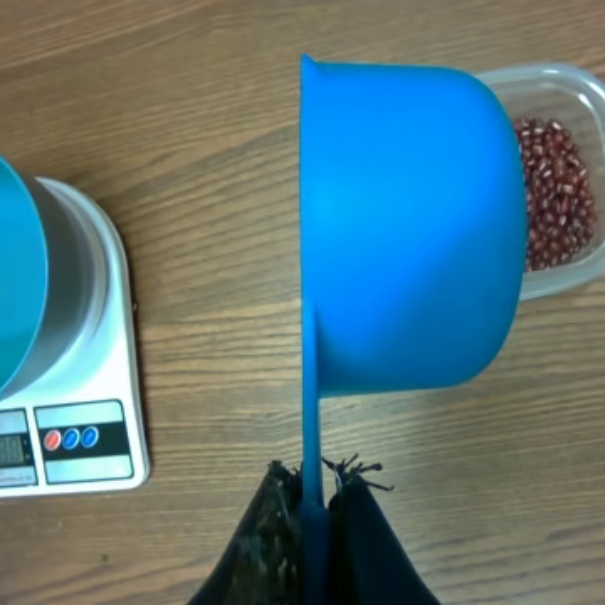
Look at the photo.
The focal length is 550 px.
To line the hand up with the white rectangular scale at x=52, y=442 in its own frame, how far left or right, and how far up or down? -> left 19.2 cm, then down 17.3 cm
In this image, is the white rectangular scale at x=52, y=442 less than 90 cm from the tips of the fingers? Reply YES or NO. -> YES
